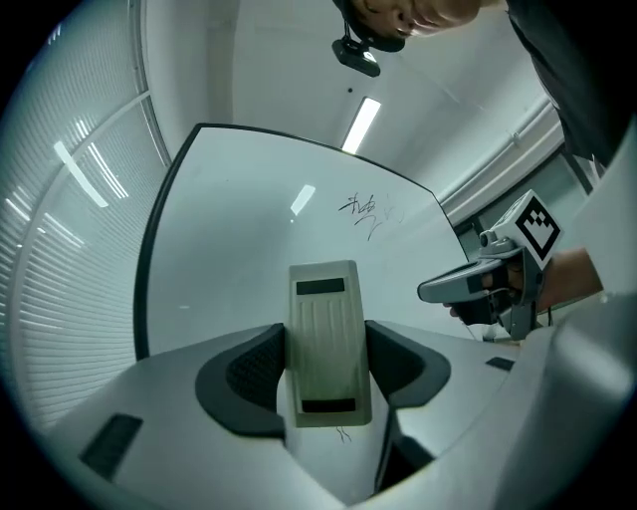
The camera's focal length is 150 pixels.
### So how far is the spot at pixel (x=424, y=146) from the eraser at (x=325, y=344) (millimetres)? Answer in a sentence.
It's about 3028 mm.

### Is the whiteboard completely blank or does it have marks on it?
The whiteboard has some dark handwritten marks on it.

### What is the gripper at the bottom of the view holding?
A cream whiteboard eraser

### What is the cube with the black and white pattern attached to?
The grey handheld device on the right

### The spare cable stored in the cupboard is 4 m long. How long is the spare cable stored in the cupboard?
The spare cable is 4 m long.

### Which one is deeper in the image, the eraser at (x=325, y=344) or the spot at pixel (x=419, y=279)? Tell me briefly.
The spot at pixel (x=419, y=279), I'd say.

